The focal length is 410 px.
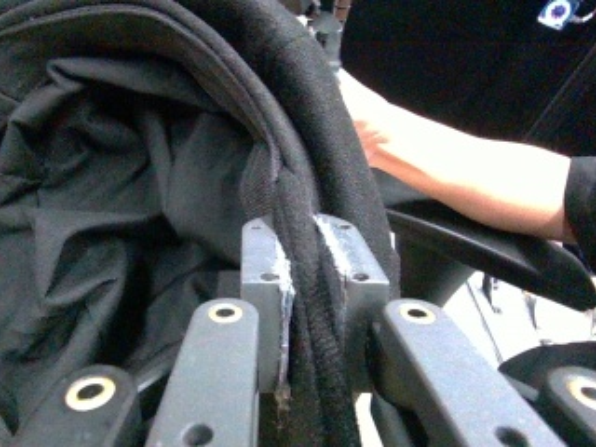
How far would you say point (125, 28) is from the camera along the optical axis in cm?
14.3

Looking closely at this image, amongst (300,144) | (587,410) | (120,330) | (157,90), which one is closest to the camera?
(587,410)

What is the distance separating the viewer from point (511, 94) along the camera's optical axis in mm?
963

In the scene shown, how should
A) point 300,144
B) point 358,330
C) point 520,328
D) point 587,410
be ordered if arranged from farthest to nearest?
1. point 520,328
2. point 300,144
3. point 358,330
4. point 587,410

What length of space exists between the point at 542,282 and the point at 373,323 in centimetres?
41.9

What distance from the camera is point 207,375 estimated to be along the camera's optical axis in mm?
55

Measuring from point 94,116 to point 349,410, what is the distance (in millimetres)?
163

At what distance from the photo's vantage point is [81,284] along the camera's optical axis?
0.174 metres

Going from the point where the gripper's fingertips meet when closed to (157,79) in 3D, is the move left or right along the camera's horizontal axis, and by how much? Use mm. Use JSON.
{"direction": "left", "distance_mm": 56}

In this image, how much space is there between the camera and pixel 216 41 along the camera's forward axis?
0.113m

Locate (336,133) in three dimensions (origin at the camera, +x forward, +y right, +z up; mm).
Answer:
(112, 10, 25)

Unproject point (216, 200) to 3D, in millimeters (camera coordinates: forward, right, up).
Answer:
(166, -34, 10)

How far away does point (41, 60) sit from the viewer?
162 mm

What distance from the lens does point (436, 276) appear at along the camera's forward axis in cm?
45.9

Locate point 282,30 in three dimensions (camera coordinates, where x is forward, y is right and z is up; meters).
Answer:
(0.114, -0.005, 0.054)

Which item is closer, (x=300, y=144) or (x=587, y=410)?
(x=587, y=410)

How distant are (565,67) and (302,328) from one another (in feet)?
3.449

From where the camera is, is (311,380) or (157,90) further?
(157,90)

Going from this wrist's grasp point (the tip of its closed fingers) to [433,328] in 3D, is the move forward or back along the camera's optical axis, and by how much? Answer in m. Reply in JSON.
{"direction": "back", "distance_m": 0.045}

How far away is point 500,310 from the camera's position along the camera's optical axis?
1562 mm

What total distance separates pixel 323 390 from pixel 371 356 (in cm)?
1.2

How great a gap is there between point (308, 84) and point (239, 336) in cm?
7.4

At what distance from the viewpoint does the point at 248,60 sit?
12.6 cm

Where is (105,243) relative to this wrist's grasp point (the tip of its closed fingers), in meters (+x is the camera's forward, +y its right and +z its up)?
(0.068, -0.090, -0.002)

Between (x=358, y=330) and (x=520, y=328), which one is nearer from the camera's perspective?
(x=358, y=330)

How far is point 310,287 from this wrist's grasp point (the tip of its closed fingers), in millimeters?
26

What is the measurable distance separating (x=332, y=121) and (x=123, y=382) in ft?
0.273
